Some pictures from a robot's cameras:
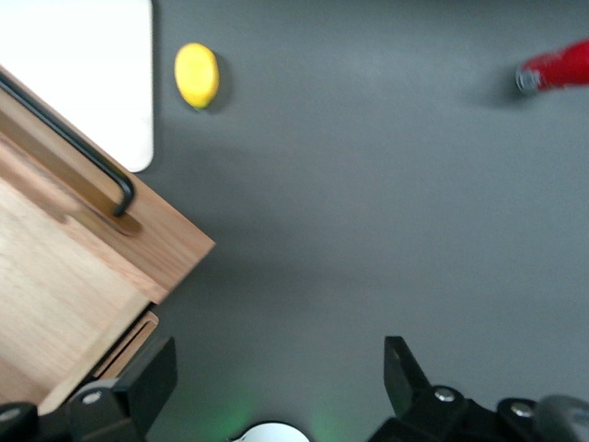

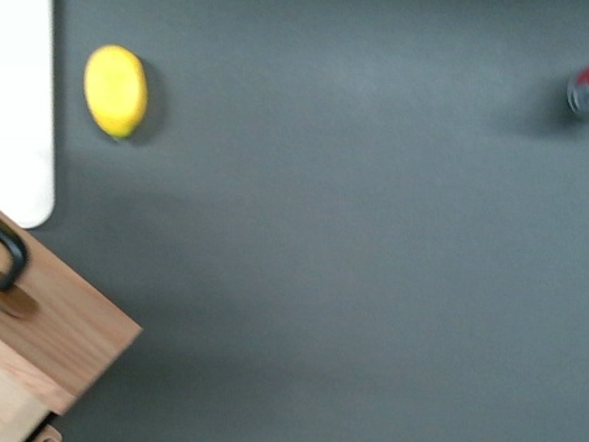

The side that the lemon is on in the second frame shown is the left.
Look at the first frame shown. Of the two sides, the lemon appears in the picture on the left.
